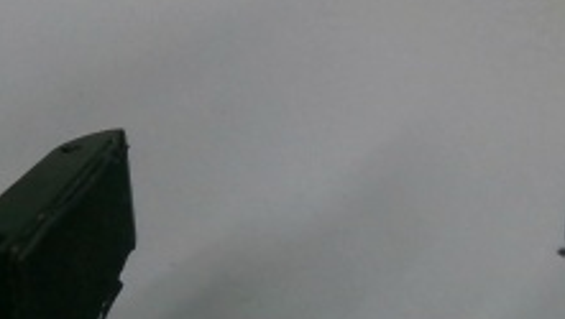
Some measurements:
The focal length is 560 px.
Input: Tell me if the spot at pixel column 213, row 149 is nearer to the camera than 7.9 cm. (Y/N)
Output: N
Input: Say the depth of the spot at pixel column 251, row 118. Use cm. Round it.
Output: 16 cm
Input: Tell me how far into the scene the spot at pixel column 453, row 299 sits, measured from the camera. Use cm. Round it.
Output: 14 cm
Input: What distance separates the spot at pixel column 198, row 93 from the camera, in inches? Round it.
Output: 6 in
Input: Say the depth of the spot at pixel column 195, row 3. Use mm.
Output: 182 mm
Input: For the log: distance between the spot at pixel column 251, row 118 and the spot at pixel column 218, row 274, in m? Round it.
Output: 0.05 m
